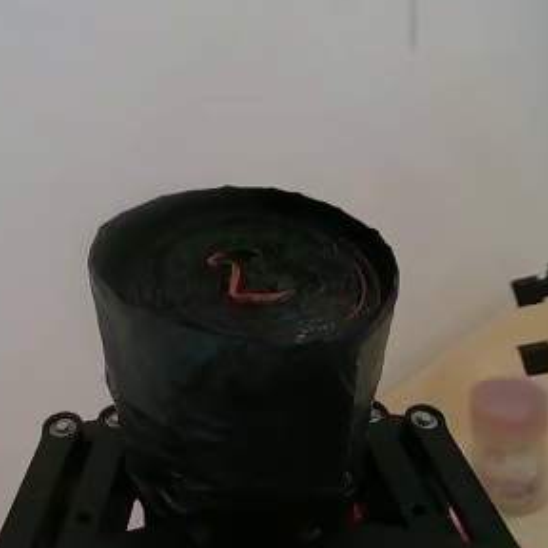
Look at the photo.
Work out how far the pink-lidded jar is from the camera's viewpoint. Reply in plain English.
It's about 48.2 centimetres away.

How much length does the pink-lidded jar have? Reply in plain English.
I'd put the pink-lidded jar at 9.2 centimetres.

